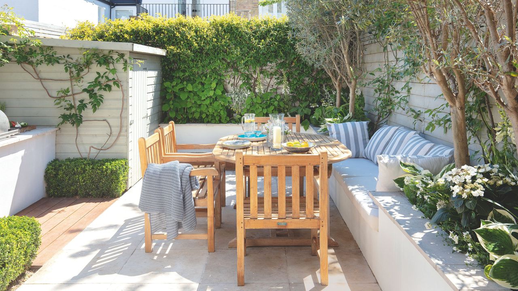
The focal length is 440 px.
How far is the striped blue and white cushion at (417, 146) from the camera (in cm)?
393.4
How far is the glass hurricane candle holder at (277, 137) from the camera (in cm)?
370.6
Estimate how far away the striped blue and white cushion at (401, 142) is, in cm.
435.9
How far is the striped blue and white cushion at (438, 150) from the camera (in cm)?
351.0
